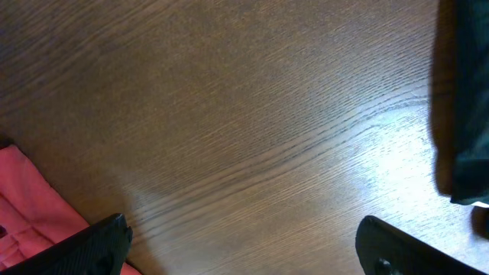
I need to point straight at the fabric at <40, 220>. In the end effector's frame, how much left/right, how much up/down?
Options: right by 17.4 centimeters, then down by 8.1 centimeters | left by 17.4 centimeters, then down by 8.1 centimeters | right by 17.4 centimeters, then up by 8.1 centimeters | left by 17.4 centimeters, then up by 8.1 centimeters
left by 17.4 centimeters, then down by 8.1 centimeters
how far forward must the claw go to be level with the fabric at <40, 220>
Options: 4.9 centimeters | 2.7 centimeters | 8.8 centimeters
8.8 centimeters
